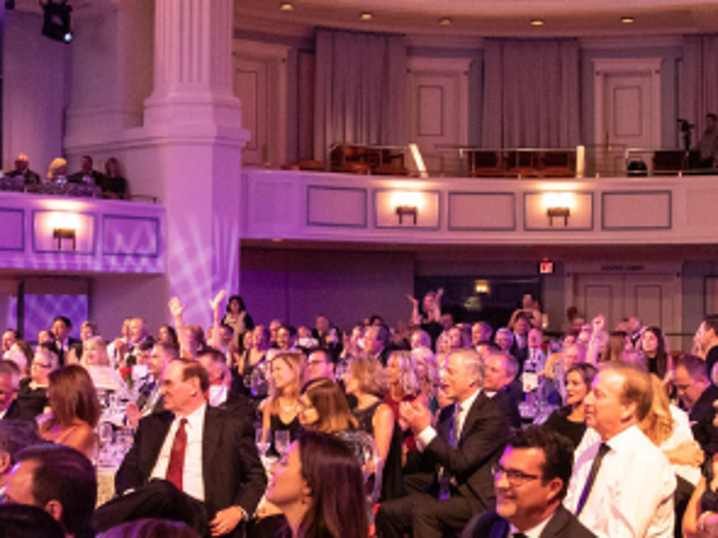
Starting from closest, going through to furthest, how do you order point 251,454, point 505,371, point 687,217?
point 251,454 < point 505,371 < point 687,217

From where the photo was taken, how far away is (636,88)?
21.4 meters

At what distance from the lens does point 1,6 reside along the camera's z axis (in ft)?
60.3

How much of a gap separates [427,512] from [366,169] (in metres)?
13.9

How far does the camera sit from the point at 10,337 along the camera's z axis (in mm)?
12987

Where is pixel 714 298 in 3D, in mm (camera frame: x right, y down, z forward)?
(4807, 398, 20587)

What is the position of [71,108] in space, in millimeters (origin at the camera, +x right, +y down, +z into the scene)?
(-3737, -2087, 19546)

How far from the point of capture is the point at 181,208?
1768 cm

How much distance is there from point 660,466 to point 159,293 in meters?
13.5

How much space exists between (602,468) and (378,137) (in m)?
16.1

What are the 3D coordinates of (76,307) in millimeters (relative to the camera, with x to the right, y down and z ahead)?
(-3498, 482, 18580)

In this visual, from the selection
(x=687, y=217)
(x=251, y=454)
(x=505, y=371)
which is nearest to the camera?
(x=251, y=454)

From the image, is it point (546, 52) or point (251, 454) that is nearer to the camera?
point (251, 454)

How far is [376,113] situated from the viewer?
20795mm

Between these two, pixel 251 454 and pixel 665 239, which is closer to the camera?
pixel 251 454

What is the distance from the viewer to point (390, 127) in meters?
20.9

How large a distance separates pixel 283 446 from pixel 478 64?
15.3m

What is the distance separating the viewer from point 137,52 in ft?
61.8

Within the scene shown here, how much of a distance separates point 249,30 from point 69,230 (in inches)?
187

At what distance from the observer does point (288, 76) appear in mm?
20723

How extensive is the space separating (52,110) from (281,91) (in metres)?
3.14

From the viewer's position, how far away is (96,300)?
18541mm
